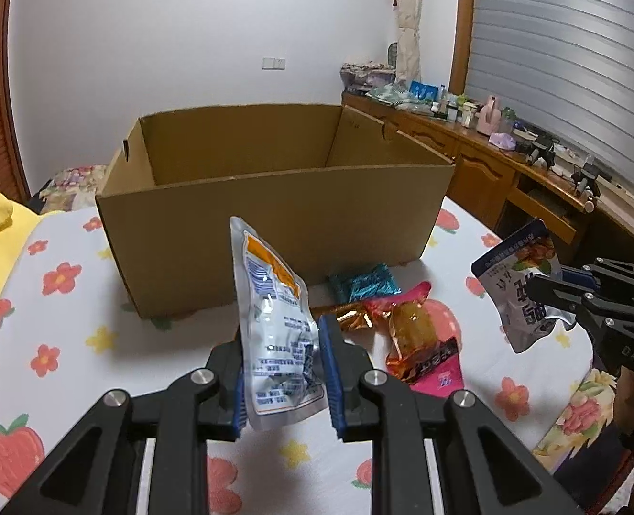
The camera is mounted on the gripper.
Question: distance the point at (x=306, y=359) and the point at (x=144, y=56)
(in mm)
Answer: ~2073 mm

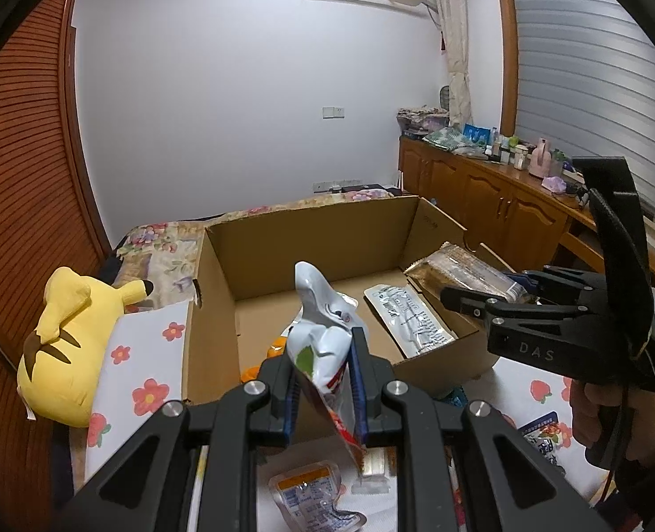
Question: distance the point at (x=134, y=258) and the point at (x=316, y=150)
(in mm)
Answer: ~1513 mm

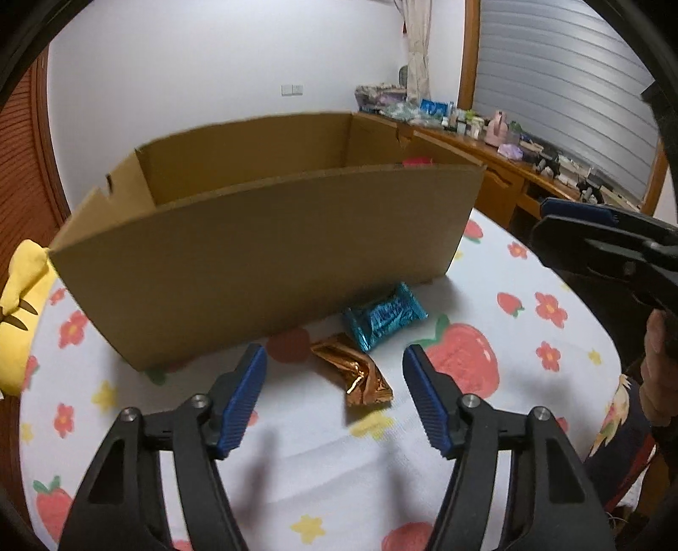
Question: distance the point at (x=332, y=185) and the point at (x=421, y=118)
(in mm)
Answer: ~1827 mm

